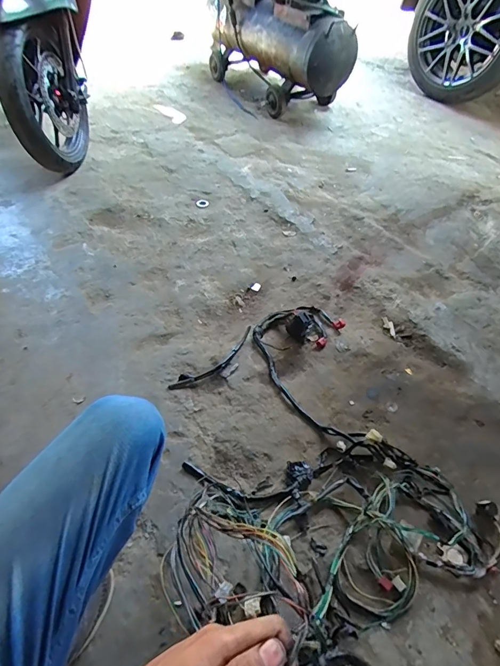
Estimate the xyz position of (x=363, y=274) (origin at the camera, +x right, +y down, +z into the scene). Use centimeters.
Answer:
(35.9, -18.5, 125.6)

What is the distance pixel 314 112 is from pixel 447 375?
1682mm

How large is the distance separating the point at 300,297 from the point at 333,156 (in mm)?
981

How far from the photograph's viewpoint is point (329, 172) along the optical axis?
67.57 inches

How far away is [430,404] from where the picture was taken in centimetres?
96.8

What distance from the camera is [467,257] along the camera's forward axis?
1389 mm

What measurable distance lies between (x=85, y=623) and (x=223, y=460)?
352 millimetres

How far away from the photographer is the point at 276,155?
177.0 centimetres

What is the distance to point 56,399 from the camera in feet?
2.872

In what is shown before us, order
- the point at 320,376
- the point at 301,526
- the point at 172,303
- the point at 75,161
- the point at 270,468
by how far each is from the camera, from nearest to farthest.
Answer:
the point at 301,526 → the point at 270,468 → the point at 320,376 → the point at 172,303 → the point at 75,161

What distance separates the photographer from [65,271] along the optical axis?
116.1cm

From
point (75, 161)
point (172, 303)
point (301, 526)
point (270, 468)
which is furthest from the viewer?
point (75, 161)

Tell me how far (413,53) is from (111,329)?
2376 mm

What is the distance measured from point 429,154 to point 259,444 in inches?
66.40

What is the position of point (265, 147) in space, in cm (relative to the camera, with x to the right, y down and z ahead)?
(7.1, -84.4, 180.2)

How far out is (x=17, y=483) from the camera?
443mm

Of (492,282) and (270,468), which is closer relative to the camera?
(270,468)

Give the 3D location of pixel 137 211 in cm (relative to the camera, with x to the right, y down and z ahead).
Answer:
(-39.8, -43.2, 140.7)

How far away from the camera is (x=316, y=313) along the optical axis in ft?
3.708

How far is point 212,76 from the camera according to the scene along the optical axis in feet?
7.583

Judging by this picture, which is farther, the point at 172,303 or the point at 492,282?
the point at 492,282

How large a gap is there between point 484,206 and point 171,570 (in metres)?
1.661

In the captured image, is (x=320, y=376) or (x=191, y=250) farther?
(x=191, y=250)
